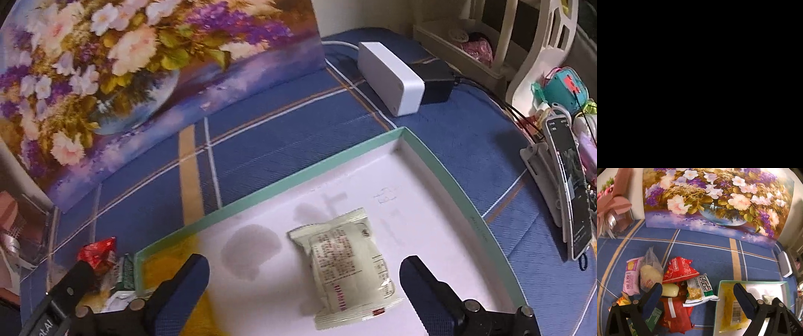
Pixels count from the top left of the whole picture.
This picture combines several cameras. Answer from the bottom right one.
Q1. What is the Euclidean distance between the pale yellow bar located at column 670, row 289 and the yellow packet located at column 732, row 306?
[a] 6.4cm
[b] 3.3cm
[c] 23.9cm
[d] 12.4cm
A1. [d]

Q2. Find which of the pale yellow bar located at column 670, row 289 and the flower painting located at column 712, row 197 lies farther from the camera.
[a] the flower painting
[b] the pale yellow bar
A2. [a]

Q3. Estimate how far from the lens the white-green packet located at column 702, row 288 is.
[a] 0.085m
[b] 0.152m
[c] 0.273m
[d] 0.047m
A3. [b]

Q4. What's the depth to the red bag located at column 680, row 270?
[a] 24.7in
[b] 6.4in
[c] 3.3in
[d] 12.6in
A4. [b]

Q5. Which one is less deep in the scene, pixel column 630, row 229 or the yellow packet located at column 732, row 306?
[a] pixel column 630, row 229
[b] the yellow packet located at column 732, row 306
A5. [b]

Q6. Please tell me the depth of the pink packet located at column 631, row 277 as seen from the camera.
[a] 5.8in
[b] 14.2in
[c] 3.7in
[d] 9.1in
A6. [a]

